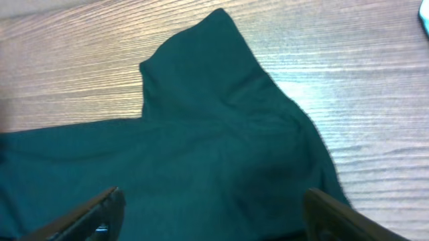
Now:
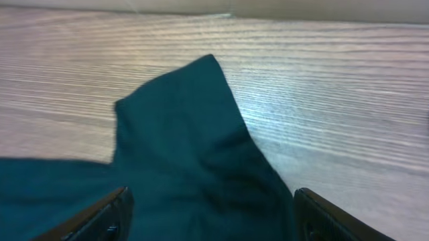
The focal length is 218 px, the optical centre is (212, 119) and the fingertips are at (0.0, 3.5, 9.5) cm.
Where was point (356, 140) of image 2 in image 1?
[349, 54]
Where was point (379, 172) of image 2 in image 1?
[377, 78]
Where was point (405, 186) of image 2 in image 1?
[403, 85]
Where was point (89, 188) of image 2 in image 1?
[125, 142]
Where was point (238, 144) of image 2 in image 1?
[254, 81]
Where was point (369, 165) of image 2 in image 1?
[366, 73]
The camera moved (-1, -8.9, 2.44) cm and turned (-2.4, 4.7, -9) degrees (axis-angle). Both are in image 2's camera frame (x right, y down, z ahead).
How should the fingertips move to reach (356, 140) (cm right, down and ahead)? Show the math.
Same point in image 1: (349, 54)
Lens distortion: small
Without the rotation = (349, 54) rotated by (2.4, -4.7, 9) degrees = (335, 68)
Parallax in y = 68 − 140 = -72 px
Pixels from centre = 68 − 119 = -51 px
Depth = (focal length × move down − pixels from centre × move ahead) / parallax = (218 × (-8.9) − (-51) × 2.44) / (-72) = (-1940.2 − (-124.44)) / (-72) = -1815.76 / (-72) = 25.2 cm
Right of the camera ≈ 16.8 cm
Down from the camera ≈ 2.4 cm
Offset = (right, down, depth) − fingertips = (16.8, 2.4, 25.2) − (0.0, 3.5, 9.5) = (16.8, -1.1, 15.7) cm
Is that point where the fingertips would close? no
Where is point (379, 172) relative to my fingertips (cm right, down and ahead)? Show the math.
Same point in image 1: (377, 78)
Lens distortion: small
Without the rotation = (377, 78) rotated by (2.4, -4.7, 9) degrees = (356, 95)
Parallax in y = 95 − 172 = -77 px
Pixels from centre = 95 − 119 = -24 px
Depth = (focal length × move down − pixels from centre × move ahead) / parallax = (218 × (-8.9) − (-24) × 2.44) / (-77) = (-1940.2 − (-58.56)) / (-77) = -1881.64 / (-77) = 24.4 cm
Right of the camera ≈ 19.0 cm
Down from the camera ≈ 6.0 cm
Offset = (right, down, depth) − fingertips = (19.0, 6.0, 24.4) − (0.0, 3.5, 9.5) = (19.0, 2.5, 14.9) cm
Is that point where the fingertips would close? no
